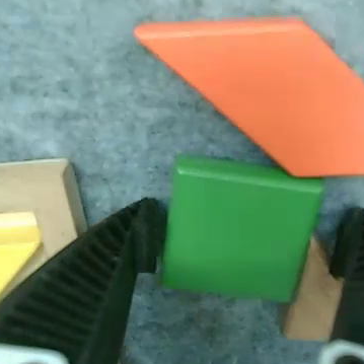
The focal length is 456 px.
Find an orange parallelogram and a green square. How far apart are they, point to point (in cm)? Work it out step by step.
Orange parallelogram: pixel (290, 96), depth ≈ 9.7 cm
Green square: pixel (239, 229), depth ≈ 11.0 cm
Difference across the image ≈ 3.3 cm
Depth difference = 11.0 - 9.7 = 1.3 cm
Distance = √(difference across the image² + depth difference²) = √(3.3² + 1.3²) = 3.5 cm
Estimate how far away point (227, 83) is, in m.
0.096
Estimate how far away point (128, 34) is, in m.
0.102
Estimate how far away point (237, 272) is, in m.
0.115
